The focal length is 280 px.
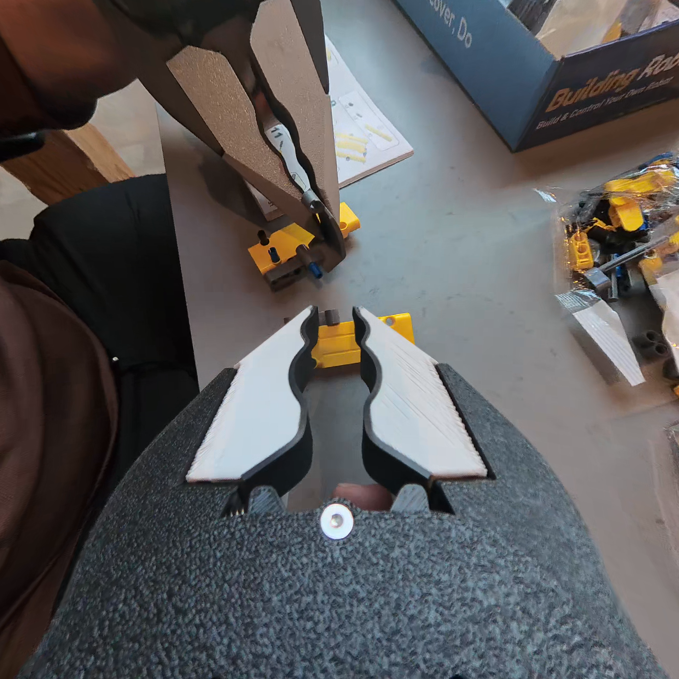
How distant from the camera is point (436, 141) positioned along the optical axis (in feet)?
0.735

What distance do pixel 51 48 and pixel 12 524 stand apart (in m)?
0.326

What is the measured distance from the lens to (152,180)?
1.213ft

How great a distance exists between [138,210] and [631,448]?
48.9 cm

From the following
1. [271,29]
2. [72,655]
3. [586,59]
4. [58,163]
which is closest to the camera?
[72,655]

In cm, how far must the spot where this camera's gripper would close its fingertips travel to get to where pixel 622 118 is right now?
28.0

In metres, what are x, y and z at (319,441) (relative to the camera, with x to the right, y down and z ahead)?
(-0.011, 0.056, 0.158)

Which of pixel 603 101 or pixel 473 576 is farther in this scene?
pixel 603 101

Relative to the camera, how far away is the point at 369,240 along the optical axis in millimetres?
198

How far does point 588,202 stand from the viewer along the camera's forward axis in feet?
0.612

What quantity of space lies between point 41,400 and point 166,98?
0.225 m

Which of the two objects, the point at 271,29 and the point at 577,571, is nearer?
the point at 577,571

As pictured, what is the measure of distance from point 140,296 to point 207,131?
0.247 metres

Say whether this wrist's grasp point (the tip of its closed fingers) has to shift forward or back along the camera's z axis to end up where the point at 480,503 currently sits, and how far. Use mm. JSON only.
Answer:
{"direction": "back", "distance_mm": 94}

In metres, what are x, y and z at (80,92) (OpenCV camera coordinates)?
(-0.207, -0.198, 0.228)

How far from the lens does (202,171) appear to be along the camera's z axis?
0.739ft

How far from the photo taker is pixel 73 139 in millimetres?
686

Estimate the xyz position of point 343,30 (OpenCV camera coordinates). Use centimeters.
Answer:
(0.4, -29.5, 27.3)

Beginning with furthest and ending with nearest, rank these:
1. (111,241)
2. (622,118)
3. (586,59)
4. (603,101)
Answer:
1. (111,241)
2. (622,118)
3. (603,101)
4. (586,59)

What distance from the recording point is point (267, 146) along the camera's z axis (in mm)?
143

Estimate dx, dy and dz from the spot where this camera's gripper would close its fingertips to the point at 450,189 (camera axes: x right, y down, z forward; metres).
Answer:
(0.082, -0.096, 0.056)

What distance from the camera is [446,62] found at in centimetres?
24.6

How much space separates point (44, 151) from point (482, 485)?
1.065 m

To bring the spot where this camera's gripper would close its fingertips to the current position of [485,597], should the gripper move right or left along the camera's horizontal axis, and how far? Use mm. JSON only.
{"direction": "right", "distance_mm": 22}

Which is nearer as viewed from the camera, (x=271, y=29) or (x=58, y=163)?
(x=271, y=29)

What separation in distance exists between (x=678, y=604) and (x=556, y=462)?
2.77 inches

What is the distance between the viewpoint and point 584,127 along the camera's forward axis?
0.713 feet
